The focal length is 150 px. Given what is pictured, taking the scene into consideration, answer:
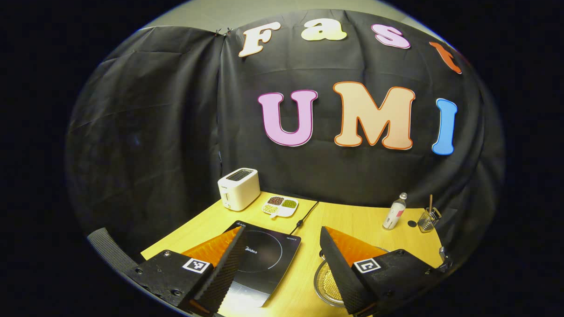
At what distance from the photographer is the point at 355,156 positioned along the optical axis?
1.912 feet

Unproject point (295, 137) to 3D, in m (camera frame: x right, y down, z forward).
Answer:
(0.061, -0.107, 0.676)

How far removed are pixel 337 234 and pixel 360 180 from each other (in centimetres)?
56.5

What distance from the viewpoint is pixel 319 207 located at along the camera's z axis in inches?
26.22

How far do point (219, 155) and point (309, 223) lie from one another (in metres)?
0.70

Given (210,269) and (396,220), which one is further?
(396,220)

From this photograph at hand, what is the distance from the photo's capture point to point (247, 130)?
2.570 ft

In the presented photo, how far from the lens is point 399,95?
0.42 meters

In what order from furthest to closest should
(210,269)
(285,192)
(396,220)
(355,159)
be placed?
(285,192) → (355,159) → (396,220) → (210,269)

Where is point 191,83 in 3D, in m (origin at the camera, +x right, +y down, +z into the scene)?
(-0.520, -0.500, 0.640)

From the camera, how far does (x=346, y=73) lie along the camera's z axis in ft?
1.61

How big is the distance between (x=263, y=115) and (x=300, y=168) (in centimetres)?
35.0

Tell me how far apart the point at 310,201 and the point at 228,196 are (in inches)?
15.94

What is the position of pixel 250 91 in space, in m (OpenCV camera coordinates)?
(-0.167, -0.409, 0.713)

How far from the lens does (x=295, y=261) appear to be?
371 millimetres

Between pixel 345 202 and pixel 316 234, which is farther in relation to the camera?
pixel 345 202

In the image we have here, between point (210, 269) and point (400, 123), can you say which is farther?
point (400, 123)

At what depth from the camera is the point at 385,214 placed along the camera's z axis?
1.754 ft

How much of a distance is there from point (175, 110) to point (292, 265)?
92.8cm

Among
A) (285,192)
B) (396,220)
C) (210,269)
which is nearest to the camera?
(210,269)

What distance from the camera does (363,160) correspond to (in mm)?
572

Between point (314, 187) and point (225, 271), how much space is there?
2.202 ft

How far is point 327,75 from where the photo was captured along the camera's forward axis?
53.1cm
